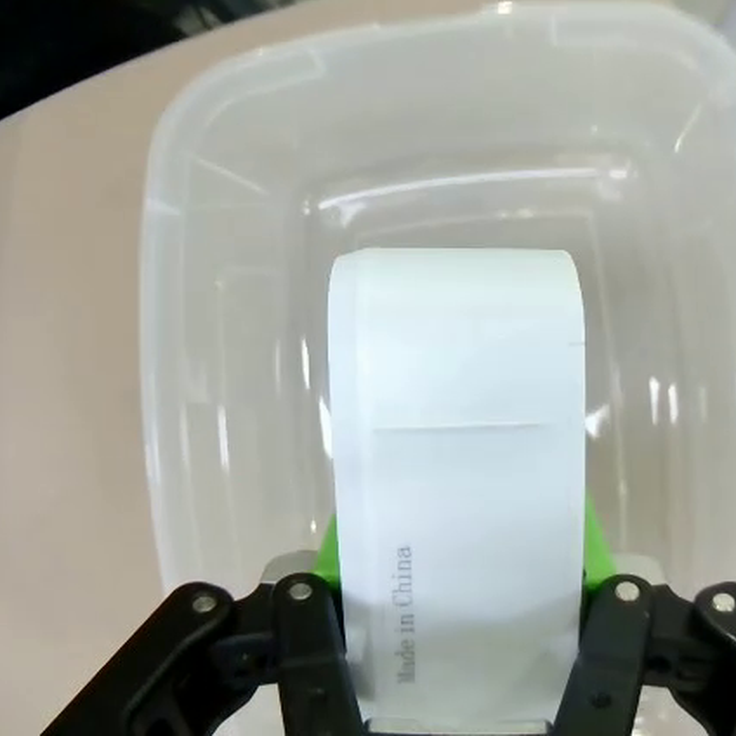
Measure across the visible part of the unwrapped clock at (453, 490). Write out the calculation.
Real size ≈ 4.3 cm
Edge pixels: (334, 490), (585, 490)
Size in the image = 585 − 334 = 251 px
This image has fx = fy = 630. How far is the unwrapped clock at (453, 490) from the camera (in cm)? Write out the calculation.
Distance = focal length × real size / size in the image = 630 × 4.3 / 251 = 10.8 cm
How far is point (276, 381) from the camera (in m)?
0.30
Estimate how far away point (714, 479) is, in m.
0.25
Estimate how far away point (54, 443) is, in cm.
32.0
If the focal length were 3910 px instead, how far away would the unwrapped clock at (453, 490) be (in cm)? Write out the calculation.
Distance = focal length × real size / size in the image = 3910 × 4.3 / 251 = 67.0 cm
